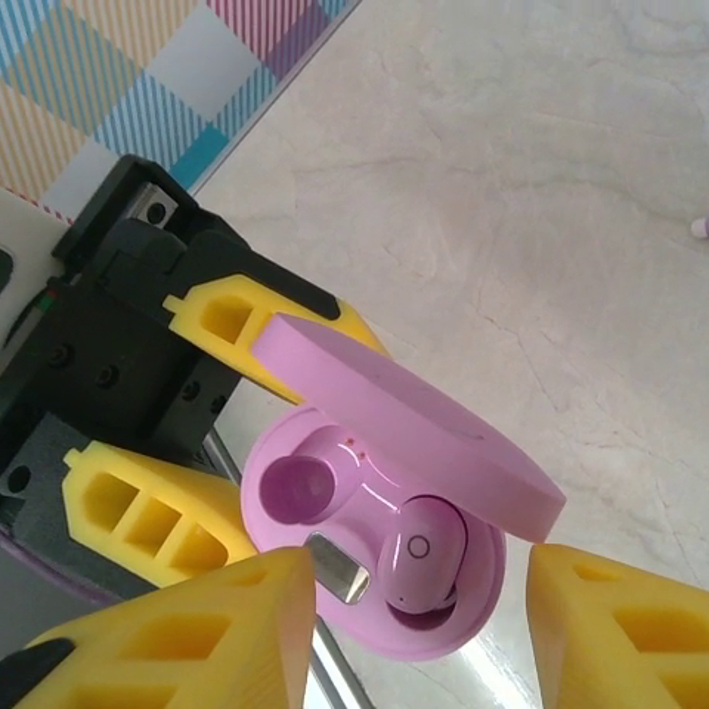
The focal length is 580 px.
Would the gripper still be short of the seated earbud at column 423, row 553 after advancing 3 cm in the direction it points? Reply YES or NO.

NO

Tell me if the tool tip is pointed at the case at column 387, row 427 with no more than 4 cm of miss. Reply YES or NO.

YES

